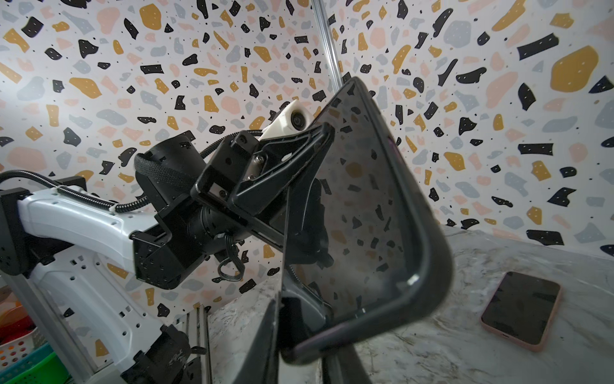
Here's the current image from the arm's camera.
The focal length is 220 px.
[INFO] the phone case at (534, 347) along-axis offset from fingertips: 116 mm
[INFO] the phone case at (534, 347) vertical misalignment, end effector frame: down: 241 mm
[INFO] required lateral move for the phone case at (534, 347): right
